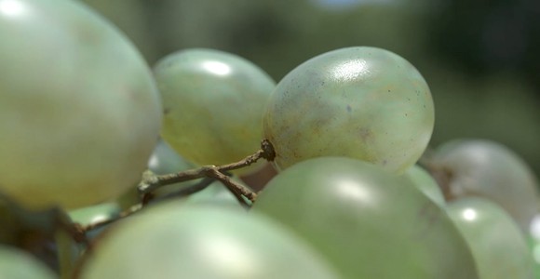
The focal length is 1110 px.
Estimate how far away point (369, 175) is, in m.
0.114
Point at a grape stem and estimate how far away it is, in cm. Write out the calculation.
Location: (211, 173)
Endpoints: (138, 187), (273, 160)
Size in the image = sqrt((273 - 138)^2 + (187 - 160)^2) = 138 px
Physical size: about 1.7 cm
Distance from the camera = focal length * physical size / size in the image = 1110 * 1.7 / 138 = 13.7 cm
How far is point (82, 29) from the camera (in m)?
0.109
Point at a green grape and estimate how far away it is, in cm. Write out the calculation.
Location: (351, 110)
Endpoints: (265, 113), (431, 106)
Size in the image = sqrt((431 - 265)^2 + (113 - 106)^2) = 166 px
Physical size: about 2.1 cm
Distance from the camera = focal length * physical size / size in the image = 1110 * 2.1 / 166 = 14.0 cm
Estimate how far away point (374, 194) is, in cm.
11.3
